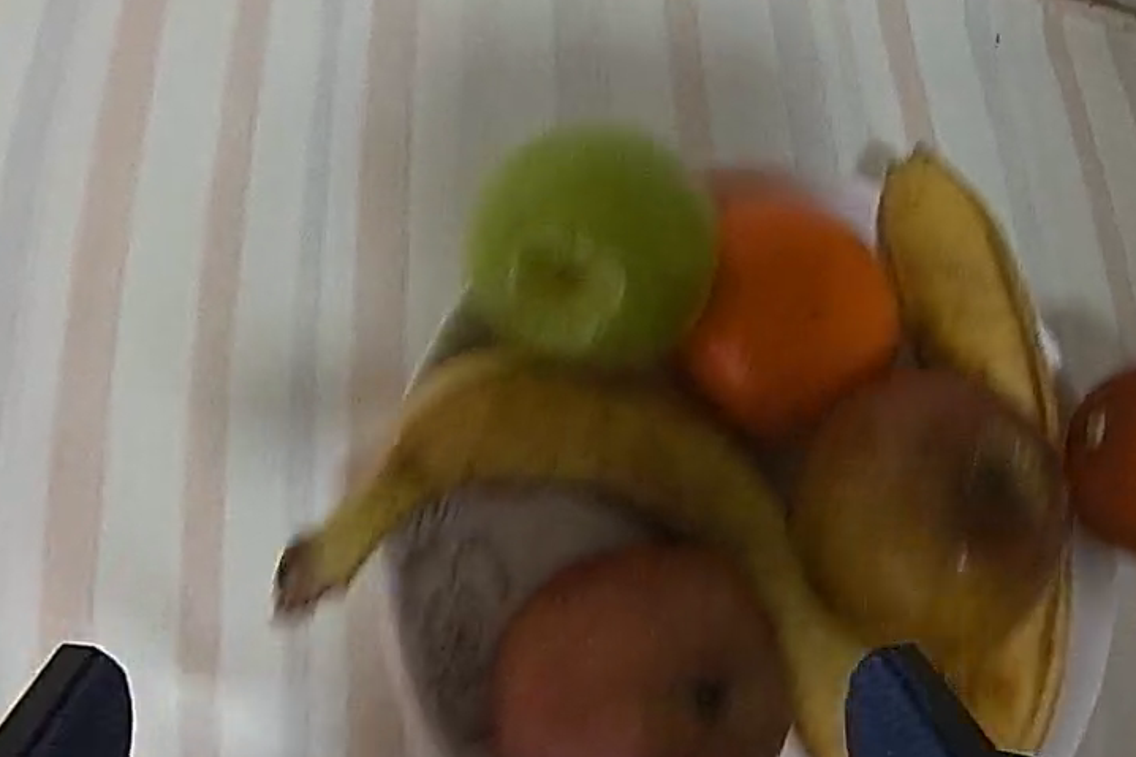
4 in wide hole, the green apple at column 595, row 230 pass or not Yes.
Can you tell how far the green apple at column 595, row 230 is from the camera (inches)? 7.2 in.
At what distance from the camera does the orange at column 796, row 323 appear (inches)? 8.4 in.
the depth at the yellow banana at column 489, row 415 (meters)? 0.203 m.
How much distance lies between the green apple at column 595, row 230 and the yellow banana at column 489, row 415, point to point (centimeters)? 4.6 cm.
